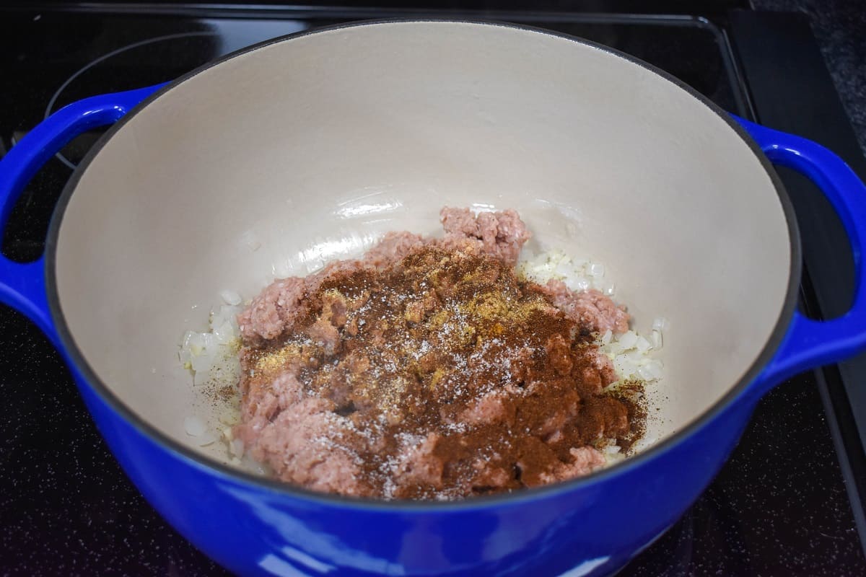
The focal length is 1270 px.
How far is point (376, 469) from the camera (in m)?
0.49
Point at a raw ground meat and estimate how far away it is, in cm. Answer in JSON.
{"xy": [429, 370], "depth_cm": 54.1}
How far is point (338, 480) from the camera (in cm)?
48.1
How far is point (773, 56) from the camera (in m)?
0.71
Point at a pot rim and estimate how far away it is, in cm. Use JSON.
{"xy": [419, 506], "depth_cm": 39.9}
